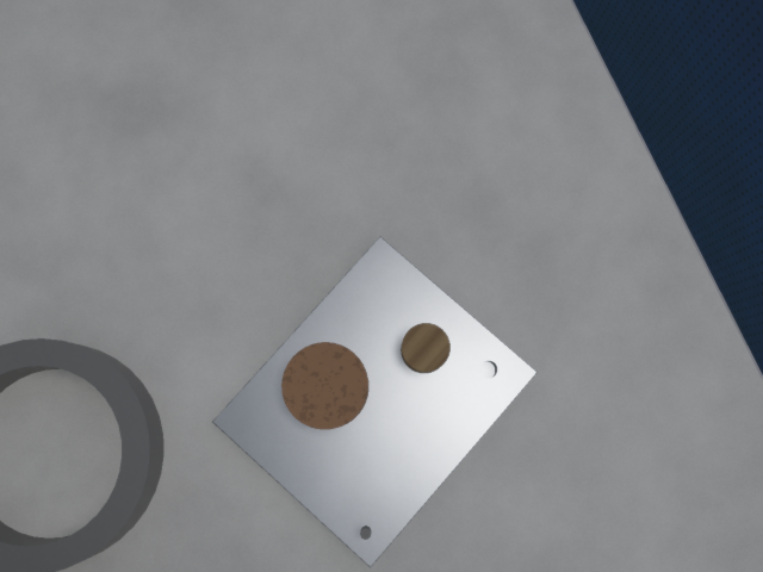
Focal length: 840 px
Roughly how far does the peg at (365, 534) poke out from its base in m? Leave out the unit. 0.009
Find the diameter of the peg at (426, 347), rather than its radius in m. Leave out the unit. 0.021
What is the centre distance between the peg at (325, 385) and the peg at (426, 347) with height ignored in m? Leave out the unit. 0.047
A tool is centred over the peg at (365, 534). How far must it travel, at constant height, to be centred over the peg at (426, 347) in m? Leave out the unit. 0.084
